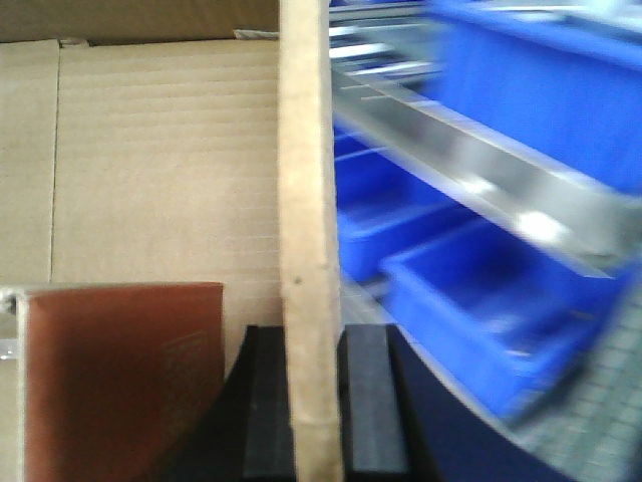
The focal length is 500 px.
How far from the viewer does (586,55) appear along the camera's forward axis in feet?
1.712

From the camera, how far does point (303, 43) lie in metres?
0.088

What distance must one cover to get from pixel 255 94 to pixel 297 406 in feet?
0.746

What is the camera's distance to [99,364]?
15.1 centimetres

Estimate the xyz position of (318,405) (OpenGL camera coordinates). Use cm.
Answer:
(0.0, -2.9, -8.0)

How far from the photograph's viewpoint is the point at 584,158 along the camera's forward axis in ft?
1.790

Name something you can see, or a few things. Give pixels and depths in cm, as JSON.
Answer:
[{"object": "red box", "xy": [120, 381], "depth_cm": 16.5}]

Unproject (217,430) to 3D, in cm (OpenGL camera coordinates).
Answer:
(-1.6, -3.2, -7.7)

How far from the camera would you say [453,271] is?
1.030 m

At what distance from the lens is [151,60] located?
0.286 m

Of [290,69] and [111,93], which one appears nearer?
[290,69]

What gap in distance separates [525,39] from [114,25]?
0.479 meters

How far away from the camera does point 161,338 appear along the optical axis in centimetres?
19.1

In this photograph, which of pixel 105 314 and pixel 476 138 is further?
pixel 476 138

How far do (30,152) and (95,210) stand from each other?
54 millimetres

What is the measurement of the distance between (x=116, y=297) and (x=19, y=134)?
7.39 inches

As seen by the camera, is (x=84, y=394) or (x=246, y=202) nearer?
(x=84, y=394)

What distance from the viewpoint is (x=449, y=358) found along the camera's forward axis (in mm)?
962
